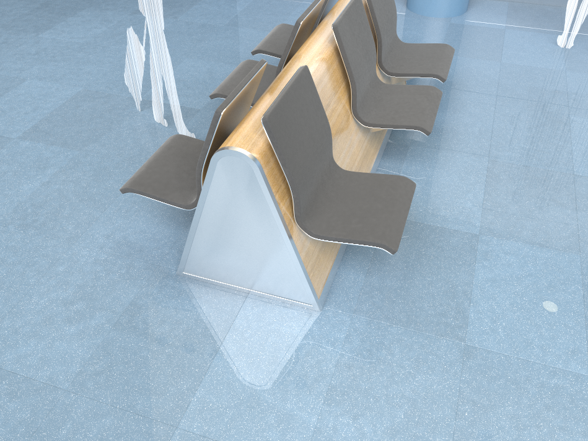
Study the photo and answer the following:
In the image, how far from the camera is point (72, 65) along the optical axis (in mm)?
4436

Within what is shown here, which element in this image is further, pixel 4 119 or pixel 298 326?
pixel 4 119

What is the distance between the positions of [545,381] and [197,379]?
1.40 meters

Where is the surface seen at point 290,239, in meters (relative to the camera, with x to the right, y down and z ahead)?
(-0.02, 0.08, 2.26)

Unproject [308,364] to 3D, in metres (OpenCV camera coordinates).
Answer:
(0.06, 0.60, 2.27)

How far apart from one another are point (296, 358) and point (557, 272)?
1.37 metres

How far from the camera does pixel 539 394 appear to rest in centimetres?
216

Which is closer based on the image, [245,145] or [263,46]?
[245,145]

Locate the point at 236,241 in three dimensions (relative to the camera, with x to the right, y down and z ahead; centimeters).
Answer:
(-25, 9, 238)

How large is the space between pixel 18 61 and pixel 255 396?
3.73 m

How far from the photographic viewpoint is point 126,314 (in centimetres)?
247

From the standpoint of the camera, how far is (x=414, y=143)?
3.55m

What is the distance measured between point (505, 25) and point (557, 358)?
148 inches

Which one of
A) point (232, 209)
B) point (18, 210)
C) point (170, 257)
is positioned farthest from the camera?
point (18, 210)

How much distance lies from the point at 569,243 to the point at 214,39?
11.1 ft

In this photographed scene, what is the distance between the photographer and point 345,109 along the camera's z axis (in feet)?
9.60

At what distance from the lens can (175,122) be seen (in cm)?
354

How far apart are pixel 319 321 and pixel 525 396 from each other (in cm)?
88

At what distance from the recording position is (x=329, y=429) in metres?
2.05

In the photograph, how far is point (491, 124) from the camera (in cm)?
373

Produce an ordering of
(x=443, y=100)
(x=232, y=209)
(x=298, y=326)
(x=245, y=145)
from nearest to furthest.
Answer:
(x=245, y=145) < (x=232, y=209) < (x=298, y=326) < (x=443, y=100)

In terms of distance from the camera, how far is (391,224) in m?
2.31

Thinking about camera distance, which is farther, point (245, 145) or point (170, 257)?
point (170, 257)
